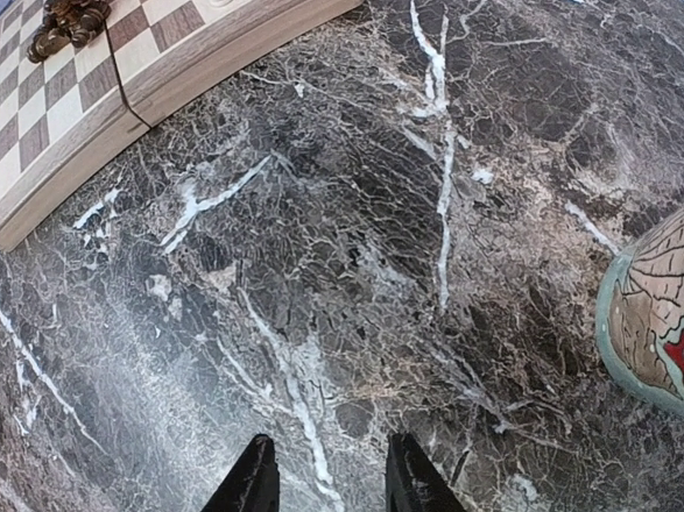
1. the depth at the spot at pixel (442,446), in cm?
About 14.7 centimetres.
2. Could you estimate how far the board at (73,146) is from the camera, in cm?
About 18.2 centimetres.
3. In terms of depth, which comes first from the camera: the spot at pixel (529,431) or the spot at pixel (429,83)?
The spot at pixel (529,431).
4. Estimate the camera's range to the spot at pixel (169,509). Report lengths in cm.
About 15.9 centimetres.
